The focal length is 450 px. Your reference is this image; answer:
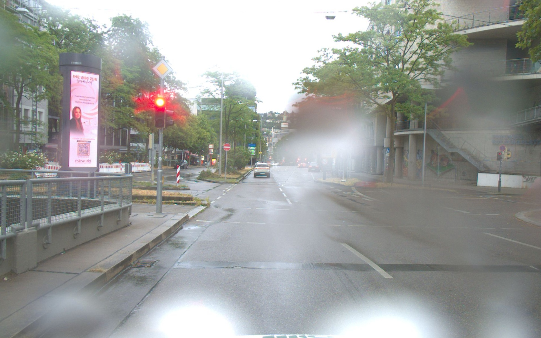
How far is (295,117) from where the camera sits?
42006 mm

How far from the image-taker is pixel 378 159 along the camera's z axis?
6701 cm

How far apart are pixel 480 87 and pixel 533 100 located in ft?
15.1

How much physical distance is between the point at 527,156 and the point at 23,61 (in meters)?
38.4

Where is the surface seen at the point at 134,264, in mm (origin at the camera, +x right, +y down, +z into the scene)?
(-2186, 1451, 7080)

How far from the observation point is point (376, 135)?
6628 cm

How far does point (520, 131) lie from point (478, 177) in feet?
17.1

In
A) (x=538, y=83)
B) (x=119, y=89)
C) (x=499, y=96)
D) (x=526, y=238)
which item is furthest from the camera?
(x=119, y=89)

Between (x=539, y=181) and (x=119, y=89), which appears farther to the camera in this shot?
(x=119, y=89)

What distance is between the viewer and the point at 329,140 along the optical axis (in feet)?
137

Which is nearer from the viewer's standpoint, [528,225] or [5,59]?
[528,225]

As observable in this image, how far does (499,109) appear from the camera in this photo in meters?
48.5

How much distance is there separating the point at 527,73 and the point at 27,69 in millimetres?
37220

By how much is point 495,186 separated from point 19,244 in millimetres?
37462

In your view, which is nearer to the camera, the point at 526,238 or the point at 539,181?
the point at 526,238

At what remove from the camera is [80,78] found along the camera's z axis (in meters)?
16.4

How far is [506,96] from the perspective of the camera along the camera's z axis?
46094 millimetres

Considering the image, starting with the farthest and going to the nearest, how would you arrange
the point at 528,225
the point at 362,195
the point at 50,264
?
the point at 362,195, the point at 528,225, the point at 50,264

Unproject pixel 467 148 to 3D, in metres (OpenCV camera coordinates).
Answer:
(17.49, -1.51, 41.41)

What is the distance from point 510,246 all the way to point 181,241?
6.73 meters

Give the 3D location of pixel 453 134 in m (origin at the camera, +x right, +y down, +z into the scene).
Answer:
(16.78, -2.82, 42.73)

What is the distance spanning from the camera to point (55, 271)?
19.4 feet

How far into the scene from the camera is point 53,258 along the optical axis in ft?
21.4
